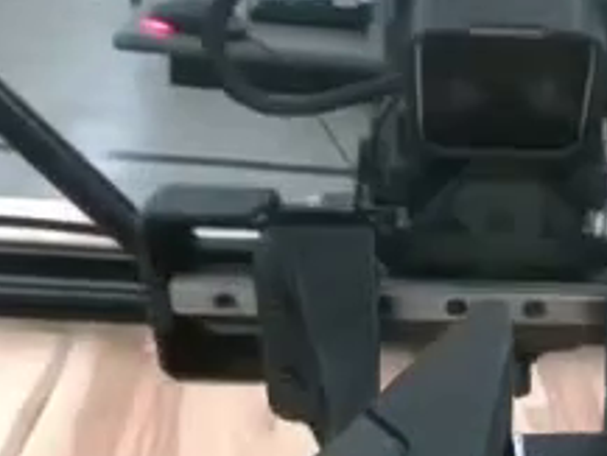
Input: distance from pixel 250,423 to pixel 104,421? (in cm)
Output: About 8.3 cm.
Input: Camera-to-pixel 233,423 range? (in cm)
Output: About 56.8 cm.
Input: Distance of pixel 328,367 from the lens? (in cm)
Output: About 21.3 cm.
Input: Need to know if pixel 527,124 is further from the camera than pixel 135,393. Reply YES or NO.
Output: NO.
